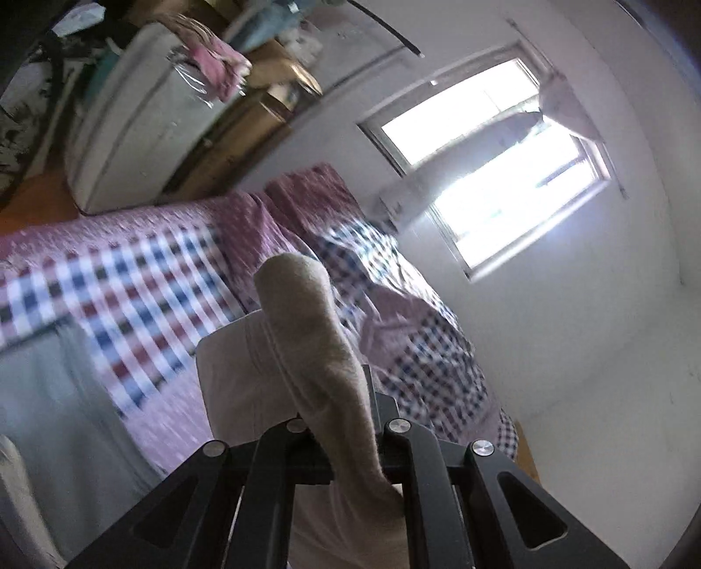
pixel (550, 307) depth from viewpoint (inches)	47
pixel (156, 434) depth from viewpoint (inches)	11
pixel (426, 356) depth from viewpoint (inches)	35
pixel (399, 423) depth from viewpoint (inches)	3
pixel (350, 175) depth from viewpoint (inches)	45
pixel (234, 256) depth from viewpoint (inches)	23
